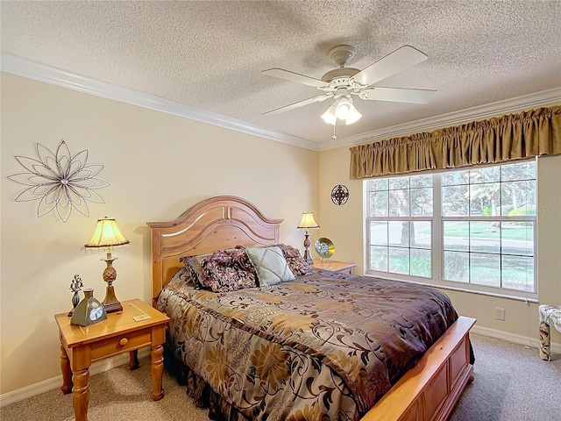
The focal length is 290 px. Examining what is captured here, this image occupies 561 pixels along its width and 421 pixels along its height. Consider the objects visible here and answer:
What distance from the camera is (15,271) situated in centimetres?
216

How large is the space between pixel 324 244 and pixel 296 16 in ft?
9.41

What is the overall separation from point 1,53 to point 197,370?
2627 millimetres

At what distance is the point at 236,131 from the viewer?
3639 mm

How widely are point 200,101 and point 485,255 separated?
11.7ft

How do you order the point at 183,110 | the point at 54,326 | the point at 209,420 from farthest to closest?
the point at 183,110 → the point at 54,326 → the point at 209,420

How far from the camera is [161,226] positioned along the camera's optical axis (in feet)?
9.29

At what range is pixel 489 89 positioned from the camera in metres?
2.77

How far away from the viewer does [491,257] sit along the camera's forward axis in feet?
11.0

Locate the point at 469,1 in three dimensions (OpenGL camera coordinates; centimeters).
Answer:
(103, 114, -161)

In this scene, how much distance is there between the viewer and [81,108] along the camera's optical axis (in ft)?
8.17

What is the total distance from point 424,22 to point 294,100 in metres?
1.38

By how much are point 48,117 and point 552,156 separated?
450 cm

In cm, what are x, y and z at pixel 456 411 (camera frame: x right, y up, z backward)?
(120, -137, -201)

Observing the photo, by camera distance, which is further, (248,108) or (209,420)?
(248,108)

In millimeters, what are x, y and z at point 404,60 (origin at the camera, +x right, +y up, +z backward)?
(689, 835, -1636)

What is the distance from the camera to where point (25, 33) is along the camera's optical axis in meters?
1.87

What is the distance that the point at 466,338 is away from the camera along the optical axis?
231cm

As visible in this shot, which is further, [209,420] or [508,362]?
[508,362]

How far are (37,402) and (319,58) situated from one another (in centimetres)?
324

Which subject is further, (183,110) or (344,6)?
(183,110)

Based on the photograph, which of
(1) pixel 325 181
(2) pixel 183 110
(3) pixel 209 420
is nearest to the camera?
(3) pixel 209 420

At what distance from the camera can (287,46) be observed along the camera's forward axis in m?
2.02
